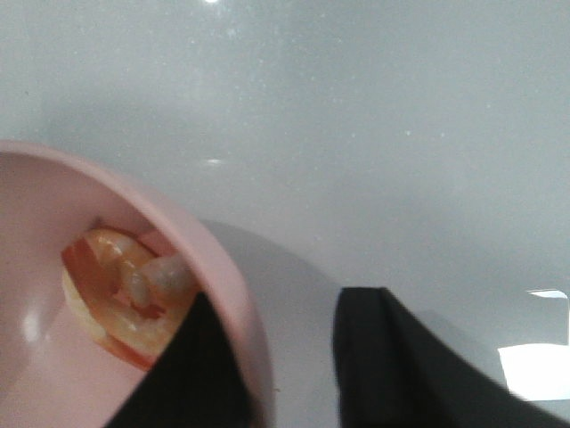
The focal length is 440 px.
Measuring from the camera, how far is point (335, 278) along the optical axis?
14.9 centimetres

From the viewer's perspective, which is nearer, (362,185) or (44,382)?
(362,185)

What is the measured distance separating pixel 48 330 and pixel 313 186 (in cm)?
11.3

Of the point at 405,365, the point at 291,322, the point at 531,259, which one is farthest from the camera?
the point at 291,322

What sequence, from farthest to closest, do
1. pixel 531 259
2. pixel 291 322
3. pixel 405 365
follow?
pixel 291 322 > pixel 531 259 > pixel 405 365

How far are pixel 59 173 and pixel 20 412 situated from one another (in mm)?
97

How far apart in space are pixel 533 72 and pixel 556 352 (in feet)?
0.274

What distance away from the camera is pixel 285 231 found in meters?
0.152

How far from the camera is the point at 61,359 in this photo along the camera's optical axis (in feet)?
0.548

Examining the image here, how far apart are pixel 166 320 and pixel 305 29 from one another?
0.351ft

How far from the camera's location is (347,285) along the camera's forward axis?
0.484 feet

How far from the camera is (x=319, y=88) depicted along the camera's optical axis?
0.482 feet

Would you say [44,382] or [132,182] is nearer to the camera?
[132,182]

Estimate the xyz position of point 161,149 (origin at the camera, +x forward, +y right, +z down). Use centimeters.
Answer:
(16.1, -4.4, -2.0)

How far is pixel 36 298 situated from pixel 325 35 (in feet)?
0.449

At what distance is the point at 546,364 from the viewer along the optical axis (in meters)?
0.133

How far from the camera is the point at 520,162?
13.2 cm

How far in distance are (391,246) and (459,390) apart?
76 mm

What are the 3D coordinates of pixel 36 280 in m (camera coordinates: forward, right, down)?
(0.154, -0.086, 0.027)

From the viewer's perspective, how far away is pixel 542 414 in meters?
0.066

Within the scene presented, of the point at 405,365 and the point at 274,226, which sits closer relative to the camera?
the point at 405,365

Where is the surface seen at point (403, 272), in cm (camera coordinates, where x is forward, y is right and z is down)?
(14.3, 3.9, 2.2)

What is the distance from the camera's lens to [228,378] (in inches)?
3.73
